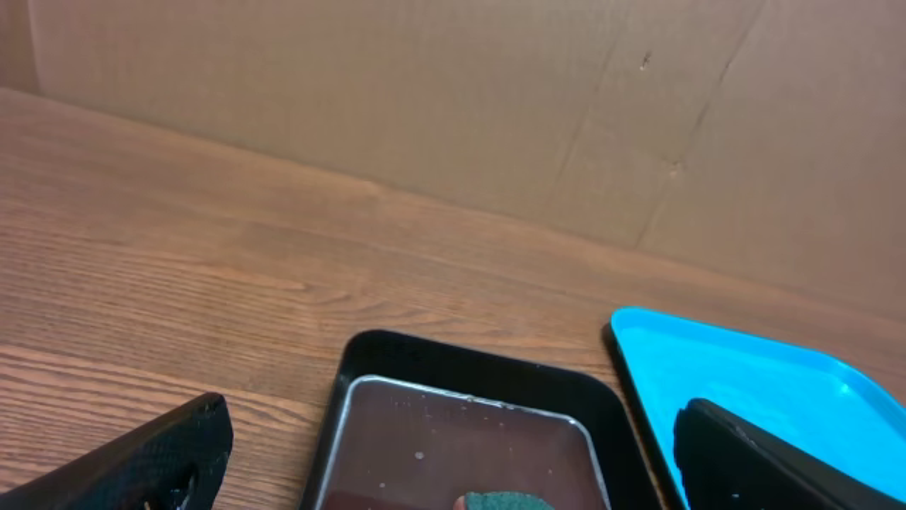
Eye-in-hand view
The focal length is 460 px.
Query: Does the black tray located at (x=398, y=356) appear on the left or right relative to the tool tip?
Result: left
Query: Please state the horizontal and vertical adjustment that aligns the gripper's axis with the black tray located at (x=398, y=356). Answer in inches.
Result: 1.5 in to the left / 4.9 in down
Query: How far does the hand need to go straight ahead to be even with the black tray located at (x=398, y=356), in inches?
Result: 7.0 in
